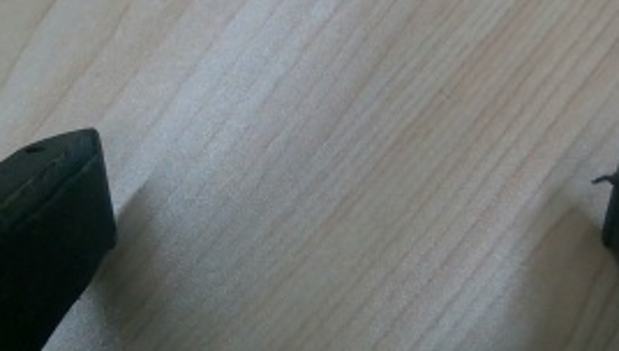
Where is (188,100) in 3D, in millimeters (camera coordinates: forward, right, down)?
(106, -26, -16)

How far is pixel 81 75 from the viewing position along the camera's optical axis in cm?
10.9

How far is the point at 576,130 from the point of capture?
104 millimetres

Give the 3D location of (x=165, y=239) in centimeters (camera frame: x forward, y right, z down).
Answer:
(9.6, -2.7, 1.2)

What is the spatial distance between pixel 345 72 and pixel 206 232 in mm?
45

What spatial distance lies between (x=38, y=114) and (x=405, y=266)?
8.2 centimetres

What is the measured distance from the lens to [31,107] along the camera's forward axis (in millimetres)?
106

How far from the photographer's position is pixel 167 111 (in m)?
0.105

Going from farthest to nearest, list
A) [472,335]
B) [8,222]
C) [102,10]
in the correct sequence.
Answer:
[102,10], [472,335], [8,222]

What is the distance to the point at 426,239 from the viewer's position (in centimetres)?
9.6

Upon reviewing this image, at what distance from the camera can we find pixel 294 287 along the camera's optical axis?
0.093 meters

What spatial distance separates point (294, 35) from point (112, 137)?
0.045 m

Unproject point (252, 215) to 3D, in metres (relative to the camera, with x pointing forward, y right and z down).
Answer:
(0.098, -0.011, 0.008)

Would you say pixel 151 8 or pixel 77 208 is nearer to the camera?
pixel 77 208

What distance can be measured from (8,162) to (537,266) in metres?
0.091

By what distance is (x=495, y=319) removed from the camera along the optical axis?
0.299ft

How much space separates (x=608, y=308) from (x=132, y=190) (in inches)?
3.66

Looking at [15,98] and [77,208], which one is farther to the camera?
[15,98]

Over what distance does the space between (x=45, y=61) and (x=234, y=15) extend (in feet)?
0.141

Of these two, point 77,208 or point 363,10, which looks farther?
point 363,10

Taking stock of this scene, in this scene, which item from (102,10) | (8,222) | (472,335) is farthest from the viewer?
(102,10)

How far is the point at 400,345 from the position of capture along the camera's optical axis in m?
0.090

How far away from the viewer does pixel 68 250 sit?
7.3 cm
